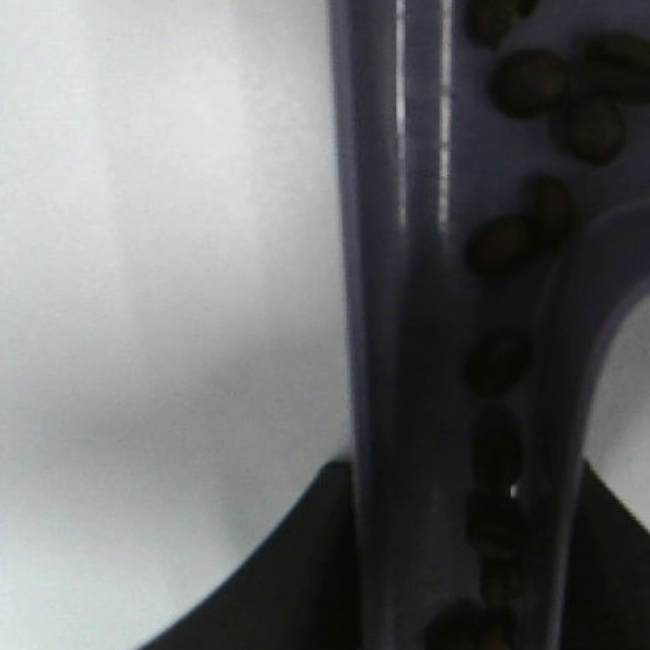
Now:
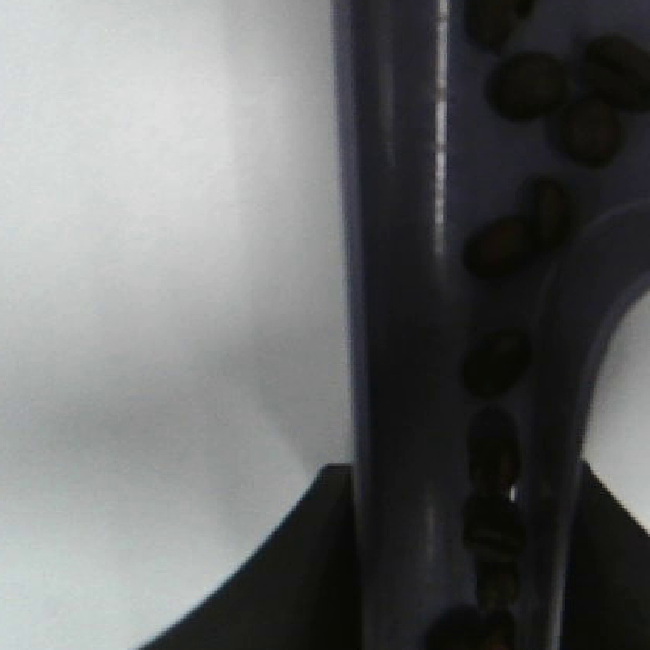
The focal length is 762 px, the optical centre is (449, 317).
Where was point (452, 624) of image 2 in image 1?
moved
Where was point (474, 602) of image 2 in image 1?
moved
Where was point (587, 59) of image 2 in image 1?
moved
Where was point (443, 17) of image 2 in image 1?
moved
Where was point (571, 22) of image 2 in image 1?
moved
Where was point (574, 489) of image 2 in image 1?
on the gripper
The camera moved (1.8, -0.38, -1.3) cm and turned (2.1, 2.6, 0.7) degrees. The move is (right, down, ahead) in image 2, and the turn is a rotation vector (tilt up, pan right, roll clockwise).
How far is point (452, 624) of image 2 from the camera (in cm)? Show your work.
Match in image 1: it moved, so can't triangulate
Depth by eye ≈ 12.8 cm
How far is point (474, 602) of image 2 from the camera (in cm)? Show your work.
Match in image 1: it moved, so can't triangulate
Depth by eye ≈ 12.9 cm
